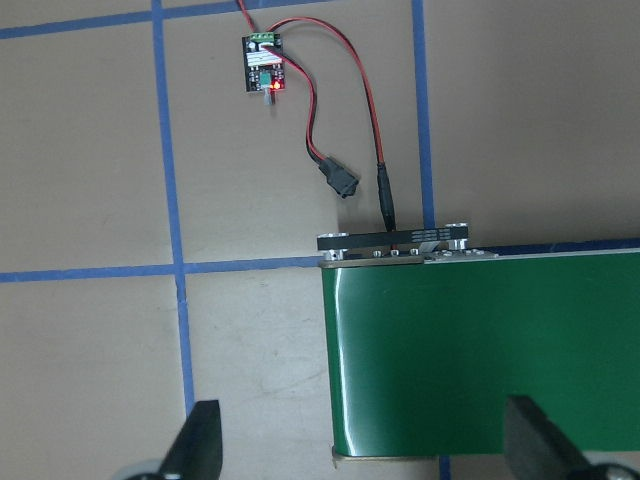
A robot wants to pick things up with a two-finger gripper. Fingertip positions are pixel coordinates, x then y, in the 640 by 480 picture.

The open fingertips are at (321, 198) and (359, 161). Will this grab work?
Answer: Yes

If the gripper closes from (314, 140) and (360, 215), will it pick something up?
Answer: Yes

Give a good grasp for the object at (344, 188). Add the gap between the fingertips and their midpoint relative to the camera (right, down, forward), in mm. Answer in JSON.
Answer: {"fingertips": [[321, 194], [353, 160]], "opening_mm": 41, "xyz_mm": [14, -58, 420]}

